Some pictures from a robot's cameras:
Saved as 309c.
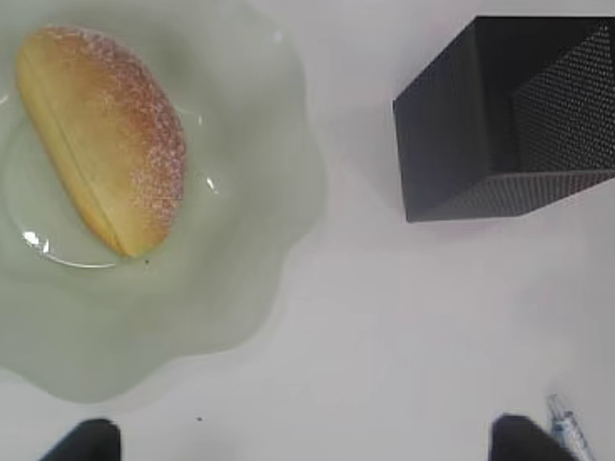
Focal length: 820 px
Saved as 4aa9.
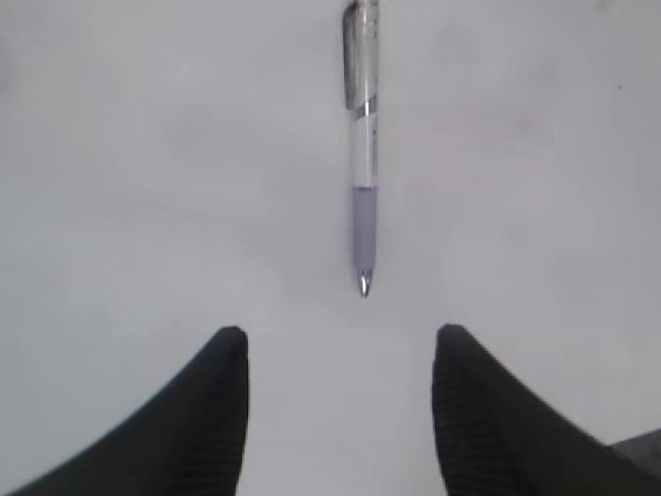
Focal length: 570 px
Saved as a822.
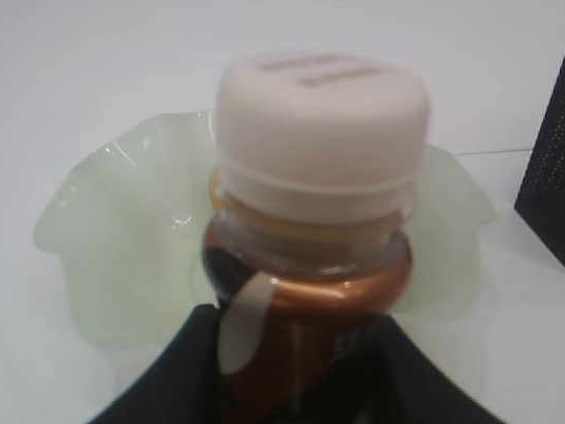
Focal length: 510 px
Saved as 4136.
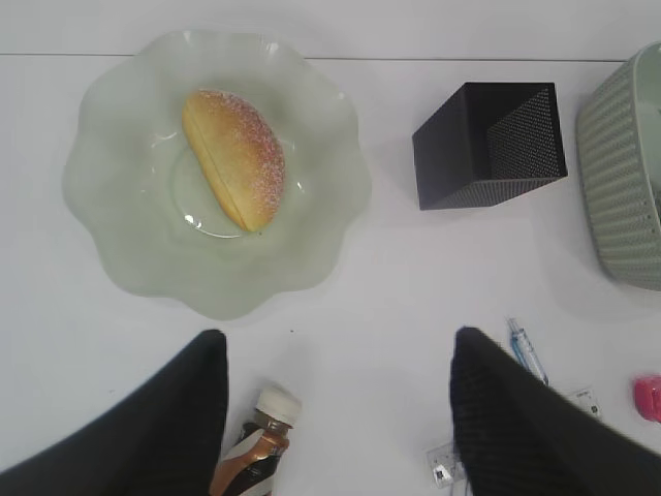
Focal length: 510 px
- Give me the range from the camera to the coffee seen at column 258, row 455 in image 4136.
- 0.358 m
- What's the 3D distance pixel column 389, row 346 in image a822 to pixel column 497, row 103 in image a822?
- 0.447 m
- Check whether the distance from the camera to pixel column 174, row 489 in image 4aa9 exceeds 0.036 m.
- yes
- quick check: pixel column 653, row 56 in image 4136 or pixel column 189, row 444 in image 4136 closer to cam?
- pixel column 189, row 444 in image 4136
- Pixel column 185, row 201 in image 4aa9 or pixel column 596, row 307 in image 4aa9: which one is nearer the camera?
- pixel column 185, row 201 in image 4aa9
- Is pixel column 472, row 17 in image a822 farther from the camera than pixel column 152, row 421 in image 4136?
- yes
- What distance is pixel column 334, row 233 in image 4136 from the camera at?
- 0.393 m
